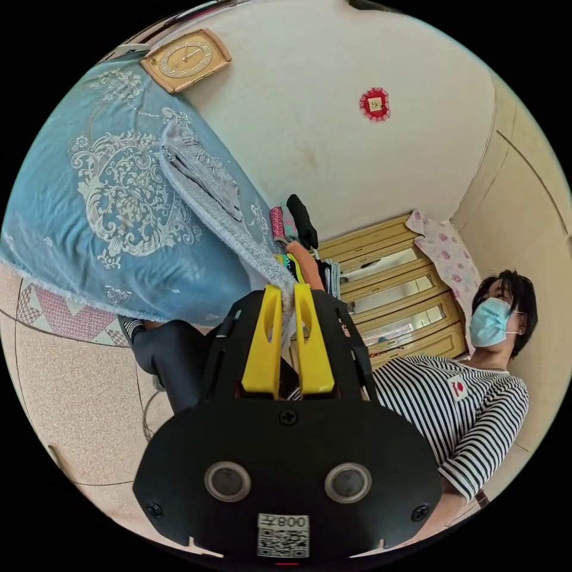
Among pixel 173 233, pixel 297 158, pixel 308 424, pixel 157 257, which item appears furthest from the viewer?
pixel 297 158

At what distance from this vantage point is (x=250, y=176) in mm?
1188

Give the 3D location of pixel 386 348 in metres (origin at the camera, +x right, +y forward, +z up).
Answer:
(1.178, 1.718, -0.691)

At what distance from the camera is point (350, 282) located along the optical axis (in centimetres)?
207.2

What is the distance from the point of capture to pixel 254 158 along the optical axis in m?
1.04

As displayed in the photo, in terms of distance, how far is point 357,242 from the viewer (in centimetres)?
211.6

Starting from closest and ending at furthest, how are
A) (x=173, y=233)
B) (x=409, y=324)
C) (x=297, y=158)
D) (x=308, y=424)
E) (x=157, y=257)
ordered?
(x=308, y=424)
(x=157, y=257)
(x=173, y=233)
(x=297, y=158)
(x=409, y=324)

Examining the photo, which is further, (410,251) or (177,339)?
(410,251)

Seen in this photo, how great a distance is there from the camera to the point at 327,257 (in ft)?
7.33

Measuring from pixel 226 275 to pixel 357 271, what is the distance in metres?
1.90

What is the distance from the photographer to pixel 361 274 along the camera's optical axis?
6.706 feet

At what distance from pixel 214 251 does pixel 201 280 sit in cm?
12.4

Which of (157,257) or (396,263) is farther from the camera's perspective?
(396,263)

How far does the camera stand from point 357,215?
194.1cm

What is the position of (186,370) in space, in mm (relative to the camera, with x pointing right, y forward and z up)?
(-222, 303, -176)

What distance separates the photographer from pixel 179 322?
38.1cm

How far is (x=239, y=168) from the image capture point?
1.01 m

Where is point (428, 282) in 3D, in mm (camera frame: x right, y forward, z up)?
(1787, 1677, 95)

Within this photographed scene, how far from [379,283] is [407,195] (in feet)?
4.07

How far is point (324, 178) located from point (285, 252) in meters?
0.82

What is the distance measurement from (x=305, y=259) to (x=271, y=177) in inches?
32.76

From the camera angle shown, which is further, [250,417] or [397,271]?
[397,271]

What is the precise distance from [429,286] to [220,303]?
230.9 cm
